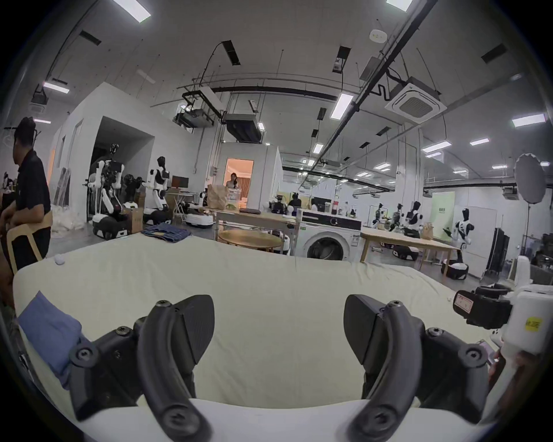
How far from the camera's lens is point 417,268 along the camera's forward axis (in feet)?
8.859

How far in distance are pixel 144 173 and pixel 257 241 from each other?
14.292ft

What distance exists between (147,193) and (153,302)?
4.969 meters

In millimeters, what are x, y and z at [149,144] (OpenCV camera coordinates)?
(-3728, -2259, 3524)

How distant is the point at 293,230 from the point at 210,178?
5.395m

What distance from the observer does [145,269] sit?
1.516ft

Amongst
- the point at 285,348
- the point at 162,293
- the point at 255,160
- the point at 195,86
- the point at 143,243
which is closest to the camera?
the point at 285,348

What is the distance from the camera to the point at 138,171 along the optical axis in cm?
359.6

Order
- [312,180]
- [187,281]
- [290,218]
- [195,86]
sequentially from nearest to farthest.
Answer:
1. [187,281]
2. [290,218]
3. [195,86]
4. [312,180]

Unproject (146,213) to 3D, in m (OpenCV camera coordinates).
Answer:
(-2.820, -0.181, 2.823)

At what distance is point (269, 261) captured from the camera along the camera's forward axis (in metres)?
0.852

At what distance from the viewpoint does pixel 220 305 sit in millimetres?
411

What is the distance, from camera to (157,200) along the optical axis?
2977mm

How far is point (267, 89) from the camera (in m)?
3.235

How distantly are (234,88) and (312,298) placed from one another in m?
4.788

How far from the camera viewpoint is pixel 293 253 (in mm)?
1529

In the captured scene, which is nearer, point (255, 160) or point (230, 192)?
point (230, 192)

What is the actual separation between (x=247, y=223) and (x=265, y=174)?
5.096 metres

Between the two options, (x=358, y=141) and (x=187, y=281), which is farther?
(x=358, y=141)

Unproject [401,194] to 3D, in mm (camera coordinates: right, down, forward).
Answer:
(5021, -1079, 5316)

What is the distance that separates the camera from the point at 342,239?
1.414 m

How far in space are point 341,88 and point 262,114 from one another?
4836 mm

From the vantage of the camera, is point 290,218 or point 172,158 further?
point 172,158
